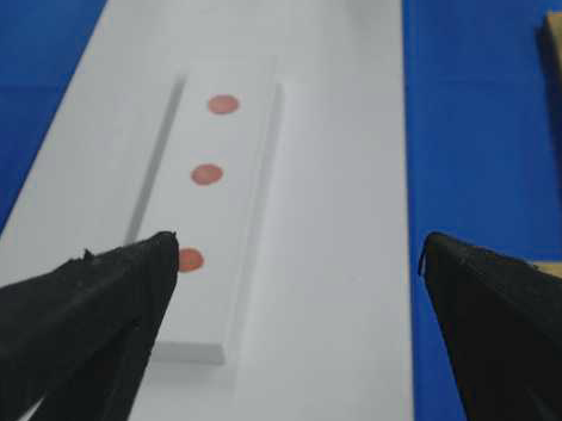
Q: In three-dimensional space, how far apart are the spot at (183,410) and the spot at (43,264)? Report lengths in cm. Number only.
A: 12.3
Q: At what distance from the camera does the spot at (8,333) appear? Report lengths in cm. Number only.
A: 10.0
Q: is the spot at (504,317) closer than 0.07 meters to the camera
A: No.
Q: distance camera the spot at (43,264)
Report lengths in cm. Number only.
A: 40.8
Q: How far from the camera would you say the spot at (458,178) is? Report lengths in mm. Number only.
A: 439
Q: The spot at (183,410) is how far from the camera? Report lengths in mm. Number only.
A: 342
